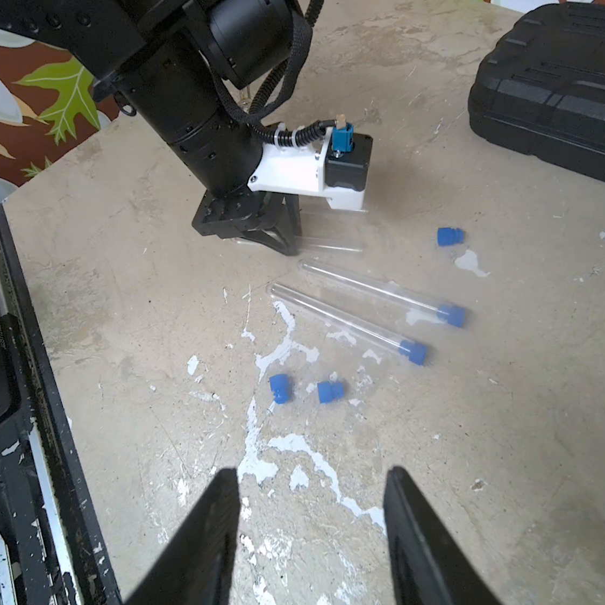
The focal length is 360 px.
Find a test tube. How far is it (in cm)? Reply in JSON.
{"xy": [380, 336], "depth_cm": 31.6}
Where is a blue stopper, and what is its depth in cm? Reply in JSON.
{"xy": [448, 235], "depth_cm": 33.4}
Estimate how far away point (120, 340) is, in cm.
38.3
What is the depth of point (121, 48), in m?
0.20
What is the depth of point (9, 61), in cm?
52.2
